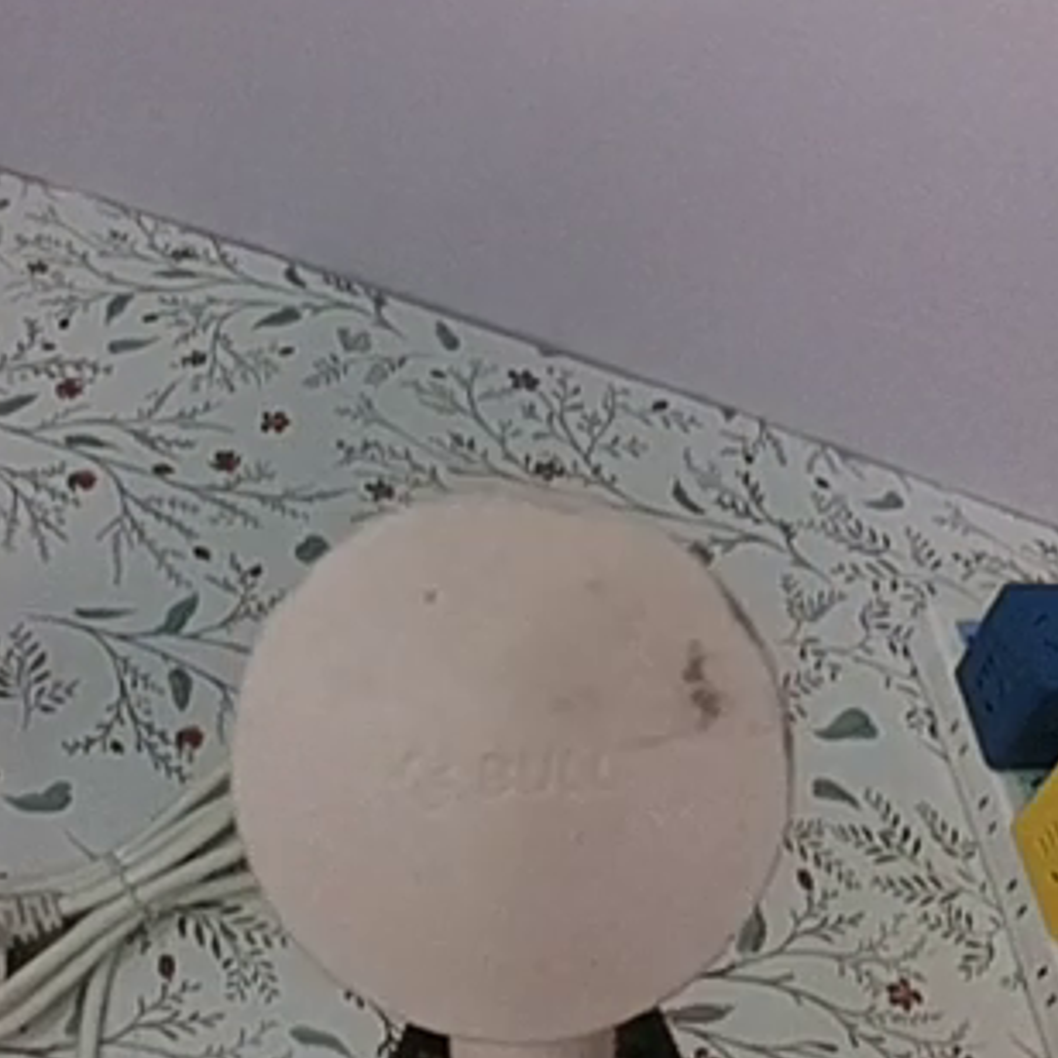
A gripper closing on the pale round disc near (510, 740) needs an opening of about 3.5 cm.
The pale round disc near (510, 740) has a depth from the camera of 7.0 cm.
